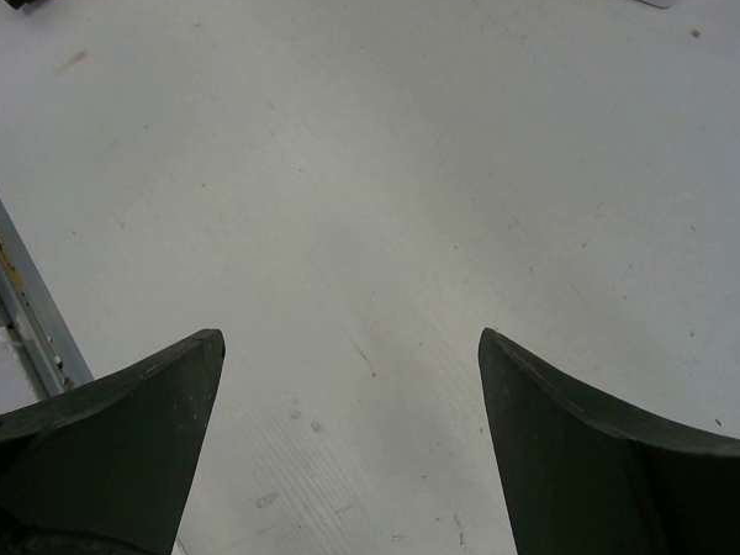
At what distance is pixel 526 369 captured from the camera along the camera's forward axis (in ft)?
0.359

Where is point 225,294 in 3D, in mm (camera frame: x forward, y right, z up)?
(328, -98, -11)

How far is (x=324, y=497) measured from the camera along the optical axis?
0.285m

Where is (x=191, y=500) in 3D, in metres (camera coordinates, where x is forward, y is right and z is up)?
(0.293, -0.110, -0.137)

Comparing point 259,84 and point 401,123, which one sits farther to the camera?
point 259,84

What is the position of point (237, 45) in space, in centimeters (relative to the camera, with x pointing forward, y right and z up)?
(38.4, -10.5, 18.4)

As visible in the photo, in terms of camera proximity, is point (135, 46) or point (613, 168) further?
point (135, 46)

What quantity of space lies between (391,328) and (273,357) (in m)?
0.079

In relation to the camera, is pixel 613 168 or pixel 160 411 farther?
pixel 613 168

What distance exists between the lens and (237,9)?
0.394 metres

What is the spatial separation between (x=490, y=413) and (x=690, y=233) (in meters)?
0.247

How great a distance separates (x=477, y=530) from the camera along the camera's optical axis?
271 mm

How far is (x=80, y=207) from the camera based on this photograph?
359mm

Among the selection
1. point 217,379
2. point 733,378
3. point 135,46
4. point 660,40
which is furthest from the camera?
point 135,46

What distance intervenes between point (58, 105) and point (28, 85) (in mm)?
37

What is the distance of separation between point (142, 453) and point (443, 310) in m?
0.231

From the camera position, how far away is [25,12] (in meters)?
0.419

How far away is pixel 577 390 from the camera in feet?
0.317

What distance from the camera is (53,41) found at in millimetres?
407

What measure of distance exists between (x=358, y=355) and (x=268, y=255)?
93 millimetres

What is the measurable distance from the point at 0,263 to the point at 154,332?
5.65 inches

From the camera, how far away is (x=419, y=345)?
30.4 cm

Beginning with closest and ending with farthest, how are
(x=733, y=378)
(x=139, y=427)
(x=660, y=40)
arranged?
1. (x=139, y=427)
2. (x=733, y=378)
3. (x=660, y=40)
